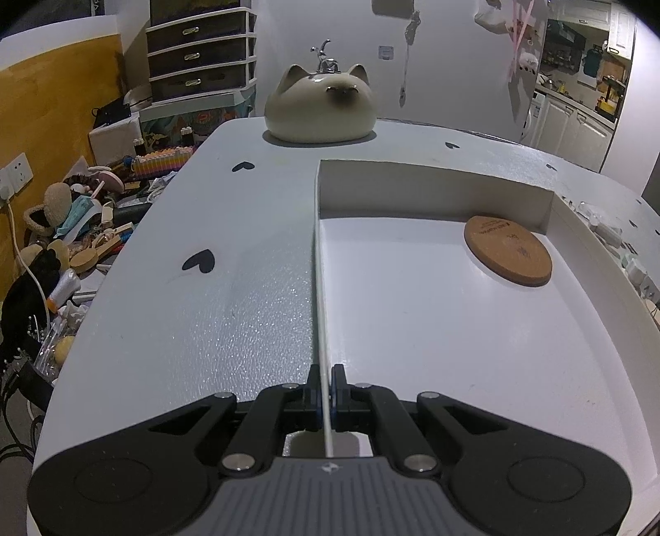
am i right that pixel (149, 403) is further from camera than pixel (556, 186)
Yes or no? no
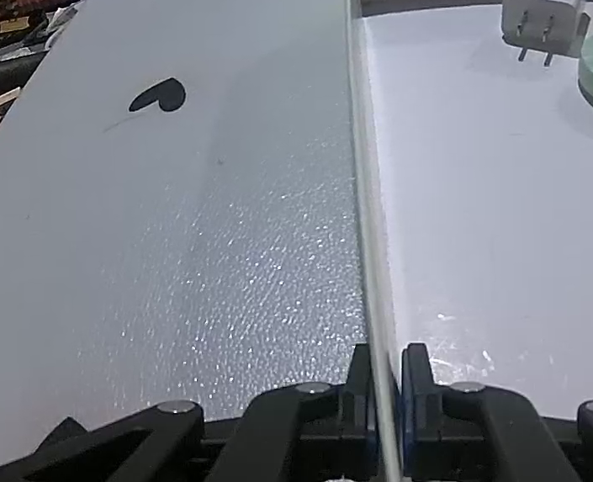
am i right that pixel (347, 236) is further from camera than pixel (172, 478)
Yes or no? yes
